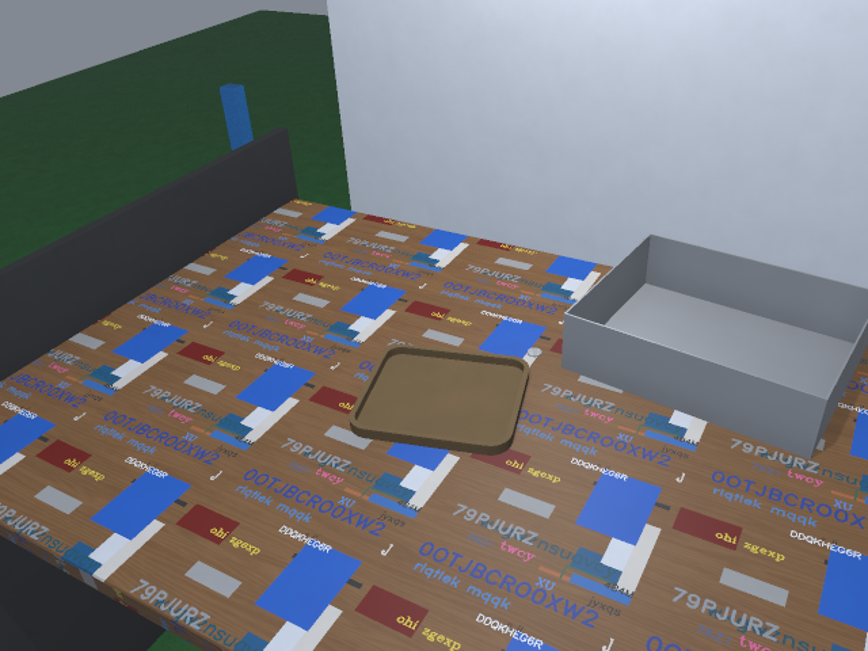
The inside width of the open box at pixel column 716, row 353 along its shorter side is 27.5 cm.
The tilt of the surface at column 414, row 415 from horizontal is 0 degrees.
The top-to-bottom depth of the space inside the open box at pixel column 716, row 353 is 9.1 cm.
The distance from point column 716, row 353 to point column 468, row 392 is 36.9 cm.
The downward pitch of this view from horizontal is 34 degrees.
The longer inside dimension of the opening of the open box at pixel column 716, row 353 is 33.8 cm.
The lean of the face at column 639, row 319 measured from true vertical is 90 degrees.
